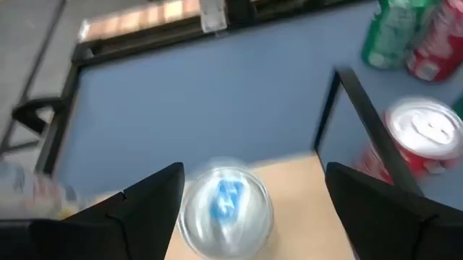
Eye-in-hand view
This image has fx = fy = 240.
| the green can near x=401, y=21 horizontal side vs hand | right |
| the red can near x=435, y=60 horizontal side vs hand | right |
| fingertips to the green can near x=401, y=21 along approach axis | 9.6 in |
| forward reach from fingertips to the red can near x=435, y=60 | 9.5 in |
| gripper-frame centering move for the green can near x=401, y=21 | 8.4 in to the right; 3.5 in up |
